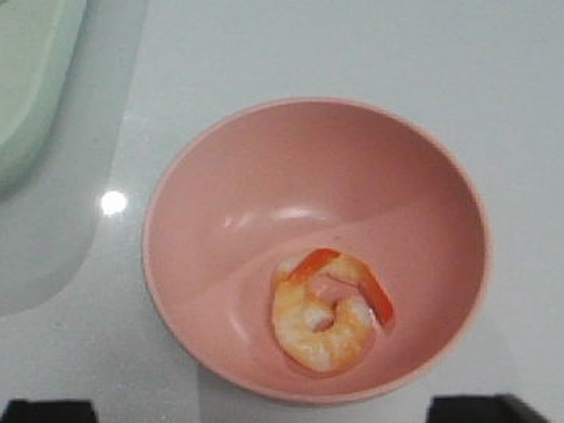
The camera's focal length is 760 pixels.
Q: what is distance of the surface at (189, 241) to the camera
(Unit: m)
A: Approx. 0.321 m
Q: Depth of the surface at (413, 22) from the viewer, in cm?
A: Approx. 43.2 cm
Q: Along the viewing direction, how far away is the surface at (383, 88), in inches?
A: Approx. 16.1 in
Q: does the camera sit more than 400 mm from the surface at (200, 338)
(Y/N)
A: N
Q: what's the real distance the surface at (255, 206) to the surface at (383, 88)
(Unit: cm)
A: Approx. 11.1 cm
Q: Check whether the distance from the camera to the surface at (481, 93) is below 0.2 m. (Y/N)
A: N
